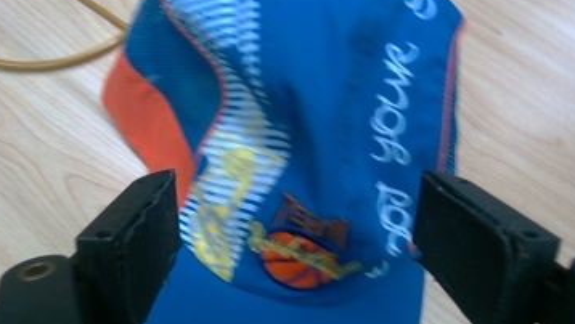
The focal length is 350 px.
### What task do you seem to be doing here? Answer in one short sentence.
I seem to be reaching down to grasp or handle a piece of printed fabric.

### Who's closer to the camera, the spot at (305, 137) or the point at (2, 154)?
The spot at (305, 137)

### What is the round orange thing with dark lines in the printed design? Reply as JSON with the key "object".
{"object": "basketball"}

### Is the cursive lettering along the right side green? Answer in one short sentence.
No, the cursive lettering on the right side is white.

